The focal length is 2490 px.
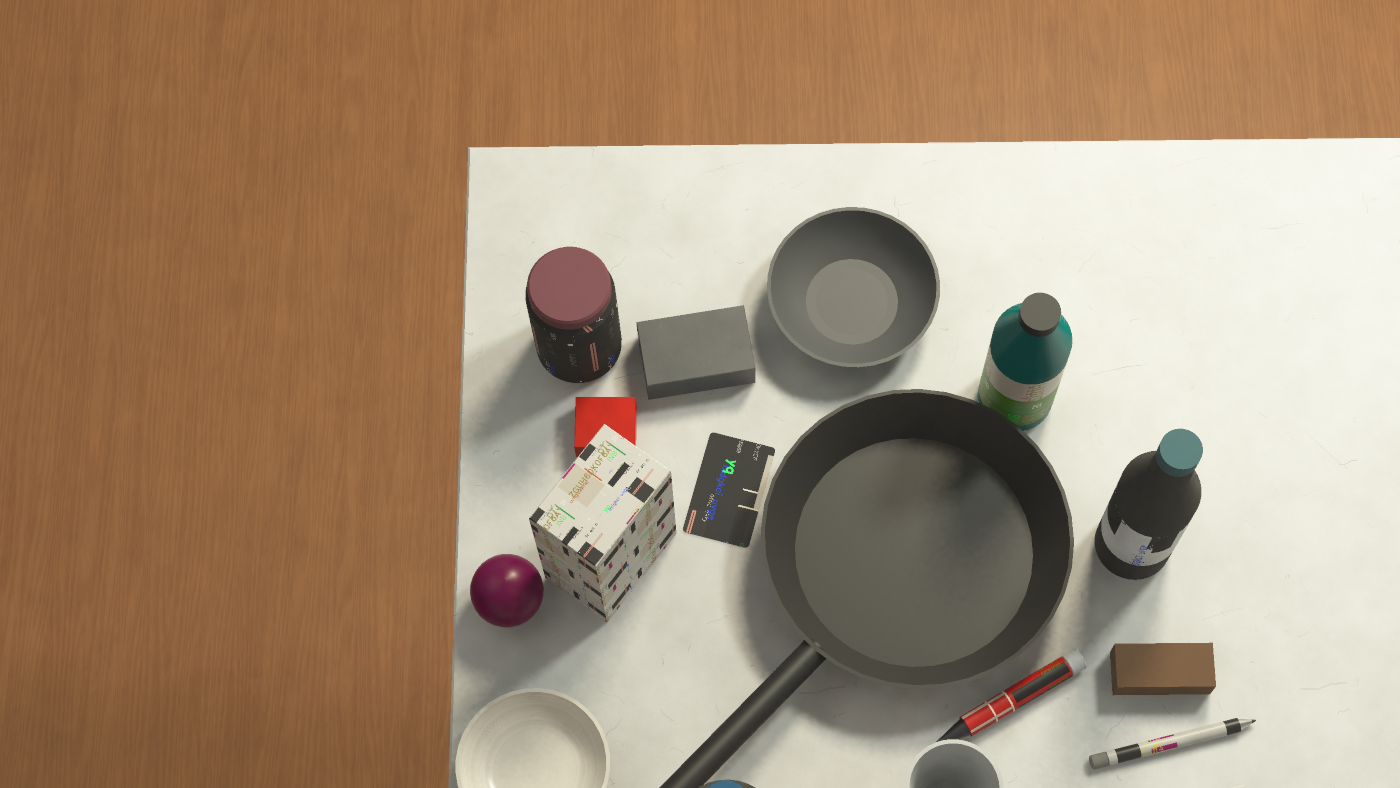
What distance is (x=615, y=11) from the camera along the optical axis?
3109 mm

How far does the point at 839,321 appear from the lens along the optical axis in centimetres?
201.7

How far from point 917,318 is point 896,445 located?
10.5 cm

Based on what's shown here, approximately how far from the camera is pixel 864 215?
201.7 centimetres

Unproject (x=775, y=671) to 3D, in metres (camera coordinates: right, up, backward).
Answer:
(0.057, -0.209, -1.877)

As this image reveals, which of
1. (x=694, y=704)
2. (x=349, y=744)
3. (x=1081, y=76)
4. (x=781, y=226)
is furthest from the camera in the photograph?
(x=1081, y=76)

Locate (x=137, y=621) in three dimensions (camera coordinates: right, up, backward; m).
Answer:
(-0.644, -0.260, -2.852)

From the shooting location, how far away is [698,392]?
2.00 metres

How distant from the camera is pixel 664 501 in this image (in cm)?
185.5

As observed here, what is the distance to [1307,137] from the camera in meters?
3.04

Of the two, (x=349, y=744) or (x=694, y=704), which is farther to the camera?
(x=349, y=744)

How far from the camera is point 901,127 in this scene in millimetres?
3048

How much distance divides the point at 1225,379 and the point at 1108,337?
3.88 inches

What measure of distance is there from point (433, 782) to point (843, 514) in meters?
0.98

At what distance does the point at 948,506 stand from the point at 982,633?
4.15 inches

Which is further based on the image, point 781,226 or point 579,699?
point 781,226

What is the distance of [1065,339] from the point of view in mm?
1862
